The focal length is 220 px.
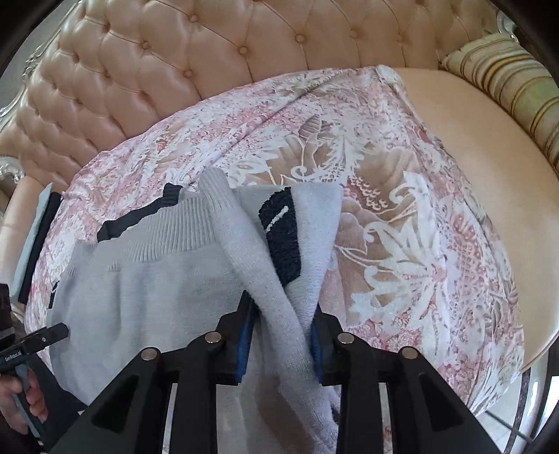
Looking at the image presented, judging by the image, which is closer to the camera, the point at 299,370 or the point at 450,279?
the point at 299,370

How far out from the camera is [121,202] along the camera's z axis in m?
0.247

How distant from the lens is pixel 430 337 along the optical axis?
3.83 inches

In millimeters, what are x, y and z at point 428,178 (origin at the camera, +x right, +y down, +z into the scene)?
(147, -60, 163)

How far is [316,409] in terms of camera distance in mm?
77

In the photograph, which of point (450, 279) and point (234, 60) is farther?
point (234, 60)

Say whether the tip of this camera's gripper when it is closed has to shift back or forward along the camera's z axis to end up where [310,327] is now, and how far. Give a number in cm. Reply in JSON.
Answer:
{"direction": "back", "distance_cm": 4.0}

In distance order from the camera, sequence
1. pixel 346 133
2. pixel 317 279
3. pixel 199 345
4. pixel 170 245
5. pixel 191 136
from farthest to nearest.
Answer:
1. pixel 191 136
2. pixel 346 133
3. pixel 170 245
4. pixel 317 279
5. pixel 199 345

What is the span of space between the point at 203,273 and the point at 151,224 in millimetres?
82

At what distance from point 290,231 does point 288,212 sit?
1.2 centimetres

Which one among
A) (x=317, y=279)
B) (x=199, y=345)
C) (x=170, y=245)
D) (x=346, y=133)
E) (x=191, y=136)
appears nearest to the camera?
(x=199, y=345)

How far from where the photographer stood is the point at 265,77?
1.320ft

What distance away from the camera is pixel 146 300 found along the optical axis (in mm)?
143

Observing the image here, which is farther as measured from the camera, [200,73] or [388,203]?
[200,73]

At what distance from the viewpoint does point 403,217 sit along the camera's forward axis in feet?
0.417

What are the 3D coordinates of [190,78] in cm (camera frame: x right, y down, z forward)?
(-20.1, -38.7, 37.5)

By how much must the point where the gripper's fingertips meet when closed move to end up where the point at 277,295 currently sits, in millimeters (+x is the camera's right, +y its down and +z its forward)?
(0, -12, -33)

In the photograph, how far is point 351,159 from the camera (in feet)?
0.554

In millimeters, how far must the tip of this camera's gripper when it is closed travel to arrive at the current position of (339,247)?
52

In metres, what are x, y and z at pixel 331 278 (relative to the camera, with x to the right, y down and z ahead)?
(0.034, 0.023, 0.129)

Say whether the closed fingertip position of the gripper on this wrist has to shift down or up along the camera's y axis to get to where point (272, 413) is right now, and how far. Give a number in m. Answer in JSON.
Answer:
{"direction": "down", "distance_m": 0.058}

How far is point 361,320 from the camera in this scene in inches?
4.53

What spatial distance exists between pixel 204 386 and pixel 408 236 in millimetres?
137

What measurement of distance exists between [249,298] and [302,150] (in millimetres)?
146

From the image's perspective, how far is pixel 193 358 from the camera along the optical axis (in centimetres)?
6.3

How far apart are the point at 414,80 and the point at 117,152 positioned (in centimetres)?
67.1

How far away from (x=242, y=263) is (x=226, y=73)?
494mm
